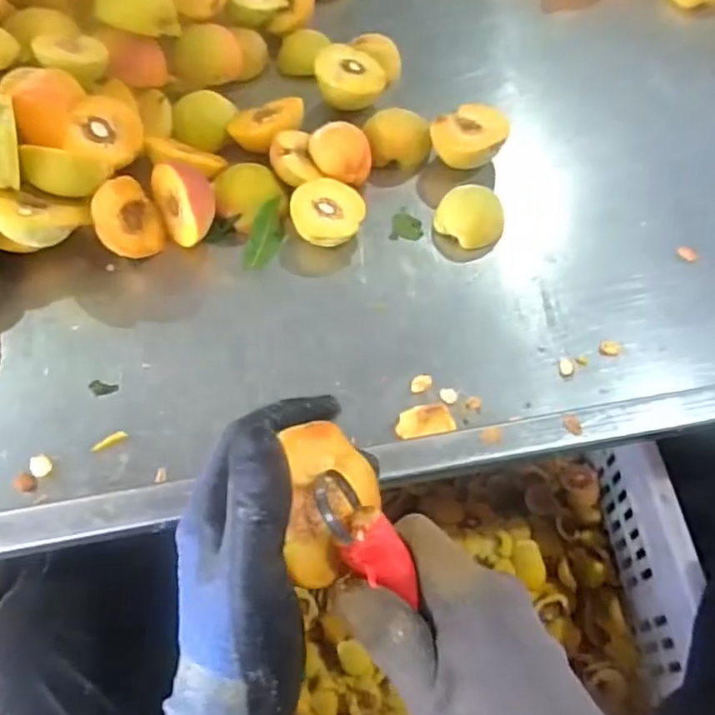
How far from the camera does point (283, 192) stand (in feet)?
1.692

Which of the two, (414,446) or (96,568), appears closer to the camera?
(414,446)

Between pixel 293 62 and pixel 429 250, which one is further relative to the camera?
pixel 293 62

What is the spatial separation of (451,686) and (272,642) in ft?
0.233

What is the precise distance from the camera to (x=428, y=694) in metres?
0.252

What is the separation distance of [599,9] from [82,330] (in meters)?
0.596

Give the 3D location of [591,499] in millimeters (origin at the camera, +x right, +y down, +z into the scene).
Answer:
(226, 137, 627)

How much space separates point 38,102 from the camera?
451 millimetres

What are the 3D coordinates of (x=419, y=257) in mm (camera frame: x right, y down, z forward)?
(48, -77, 506)

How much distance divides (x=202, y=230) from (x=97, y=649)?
29.6cm

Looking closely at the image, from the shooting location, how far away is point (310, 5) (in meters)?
0.633

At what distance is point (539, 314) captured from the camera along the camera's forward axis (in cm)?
47.4

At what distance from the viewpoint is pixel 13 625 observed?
39.9cm

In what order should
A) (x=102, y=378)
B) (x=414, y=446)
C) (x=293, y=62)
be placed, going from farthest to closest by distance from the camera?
(x=293, y=62) > (x=102, y=378) > (x=414, y=446)

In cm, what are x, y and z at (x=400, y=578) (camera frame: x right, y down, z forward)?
(1.8, 9.4, 27.6)

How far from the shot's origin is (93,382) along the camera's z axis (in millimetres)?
454

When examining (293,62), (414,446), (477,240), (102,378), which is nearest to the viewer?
(414,446)

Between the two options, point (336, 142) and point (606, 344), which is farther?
point (336, 142)

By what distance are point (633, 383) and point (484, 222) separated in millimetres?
163

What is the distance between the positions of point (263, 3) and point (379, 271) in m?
0.297

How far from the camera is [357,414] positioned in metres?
0.431

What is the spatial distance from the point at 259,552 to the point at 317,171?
35.3 cm

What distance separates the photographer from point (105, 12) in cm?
53.3
